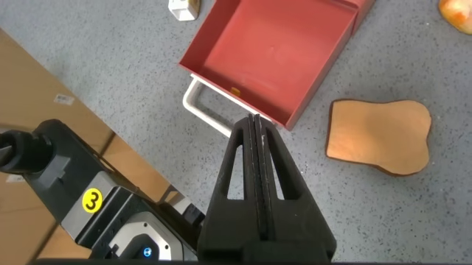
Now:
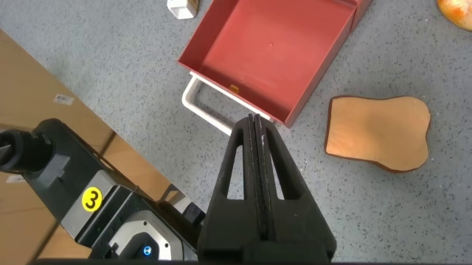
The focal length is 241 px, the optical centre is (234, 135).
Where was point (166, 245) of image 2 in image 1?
[166, 247]
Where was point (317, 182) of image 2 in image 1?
[318, 185]
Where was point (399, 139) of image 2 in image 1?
[400, 143]
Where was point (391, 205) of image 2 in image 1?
[391, 209]
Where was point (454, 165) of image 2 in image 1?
[455, 170]
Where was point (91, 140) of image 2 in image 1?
[91, 141]
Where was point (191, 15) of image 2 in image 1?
[192, 17]
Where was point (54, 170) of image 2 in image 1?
[55, 171]
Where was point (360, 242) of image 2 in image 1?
[360, 246]
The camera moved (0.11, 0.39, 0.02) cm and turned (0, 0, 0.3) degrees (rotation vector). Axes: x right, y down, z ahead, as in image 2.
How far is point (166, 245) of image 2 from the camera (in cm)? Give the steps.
In image 1: (166, 247)
Lens distortion: small
With the camera's turn undone = (166, 247) rotated by (0, 0, -0.3) degrees = (167, 247)
Disparity in y = 247 - 245 = 2 px, too small to triangulate
Depth by eye: about 43.7 cm
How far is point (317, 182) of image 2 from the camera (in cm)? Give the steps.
In image 1: (318, 185)
Lens distortion: small
With the camera's turn undone = (318, 185) rotated by (0, 0, -0.3) degrees = (318, 185)
Disparity in y = 185 - 182 = 3 px, too small to triangulate
Depth by eye: about 33.9 cm
